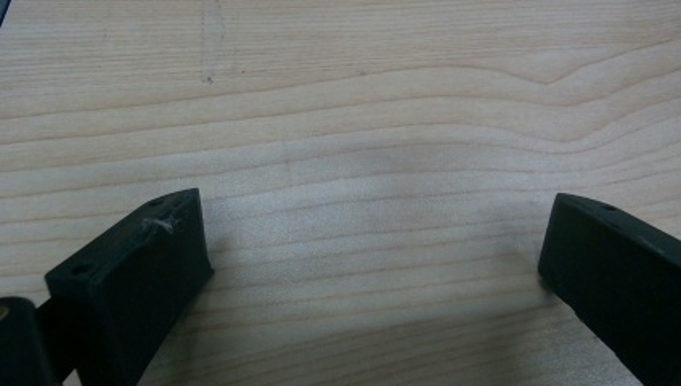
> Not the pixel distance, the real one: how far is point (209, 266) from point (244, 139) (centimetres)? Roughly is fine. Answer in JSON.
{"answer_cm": 4}
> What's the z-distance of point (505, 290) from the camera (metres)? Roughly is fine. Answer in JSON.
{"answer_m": 0.10}
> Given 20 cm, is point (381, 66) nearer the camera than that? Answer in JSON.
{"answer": true}
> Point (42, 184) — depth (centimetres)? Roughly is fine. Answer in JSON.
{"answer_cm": 11}
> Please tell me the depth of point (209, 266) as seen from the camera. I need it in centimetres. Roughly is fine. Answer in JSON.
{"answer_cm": 10}
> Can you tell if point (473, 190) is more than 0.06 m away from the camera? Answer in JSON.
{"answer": true}
